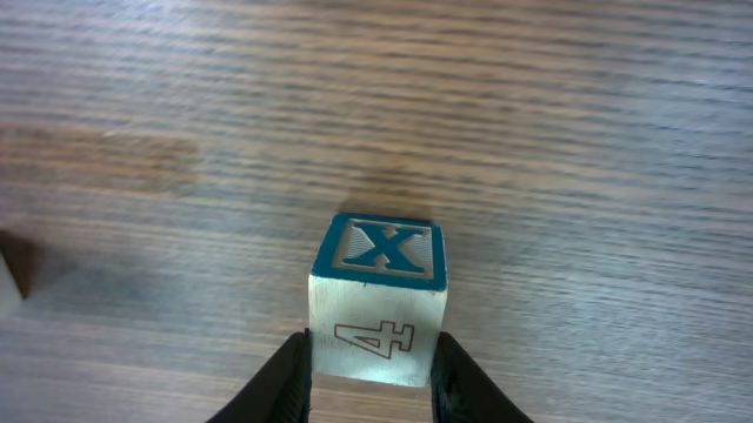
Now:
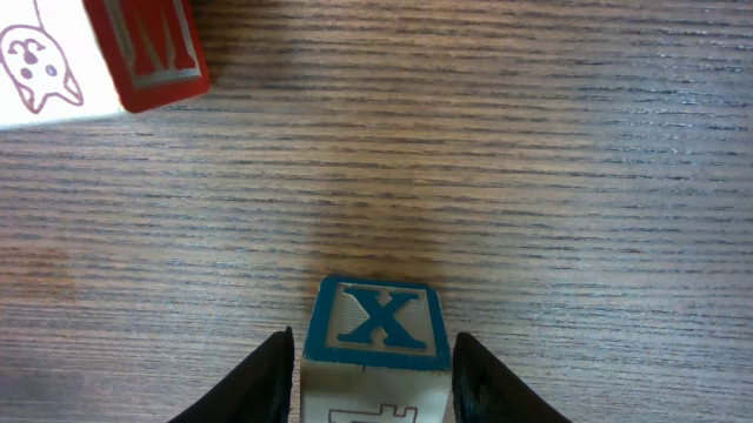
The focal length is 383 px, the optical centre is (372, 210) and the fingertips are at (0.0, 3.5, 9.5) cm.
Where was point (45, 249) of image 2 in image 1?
[174, 141]
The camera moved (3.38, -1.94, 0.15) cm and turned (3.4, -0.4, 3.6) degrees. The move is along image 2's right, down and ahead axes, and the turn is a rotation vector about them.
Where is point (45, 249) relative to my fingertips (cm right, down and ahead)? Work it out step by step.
Match in image 1: (174, 141)
Lens distortion: small
Without the rotation = (174, 141) rotated by (-3.4, 0.4, -3.6) degrees = (176, 177)
Parallax in x = 176 - 45 = 131 px
Pixels from centre = 176 - 372 = -196 px
Depth = (focal length * move right - pixels from centre * move ahead) / parallax = (383 * 3.38 - (-196) * 0.15) / 131 = (1294.54 - (-29.4)) / 131 = 1323.94 / 131 = 10.1 cm
Right of the camera ≈ -8.8 cm
Down from the camera ≈ 1.0 cm
From the fingertips = (right, down, depth) - fingertips = (-8.8, 1.0, 10.1) - (0.0, 3.5, 9.5) = (-8.8, -2.5, 0.6) cm
Between the fingers? no
